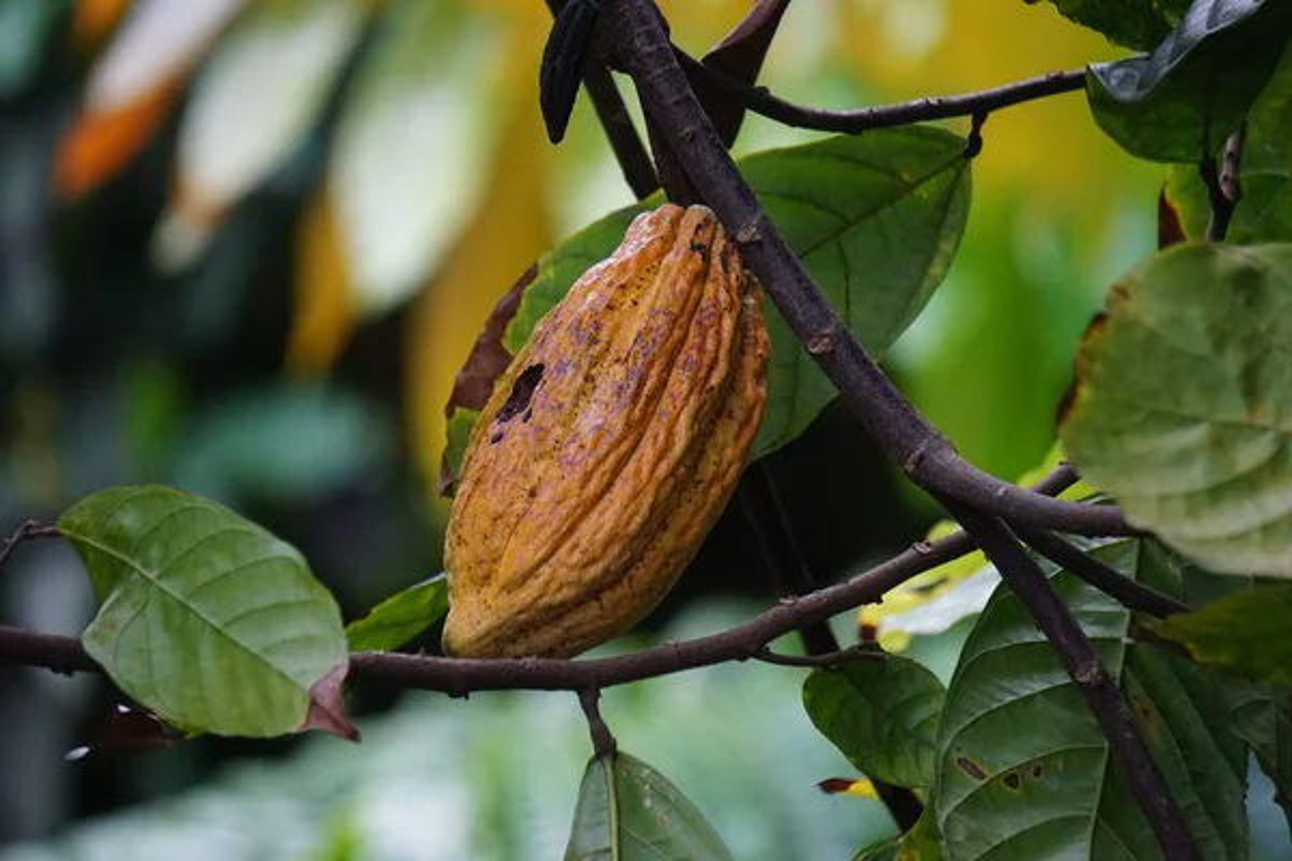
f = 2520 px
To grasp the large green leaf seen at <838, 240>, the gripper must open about ten centimetres.
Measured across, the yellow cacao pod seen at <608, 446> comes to eight centimetres.
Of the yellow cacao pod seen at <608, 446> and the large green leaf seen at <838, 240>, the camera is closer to the yellow cacao pod.
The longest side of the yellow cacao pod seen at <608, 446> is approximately sixteen centimetres.
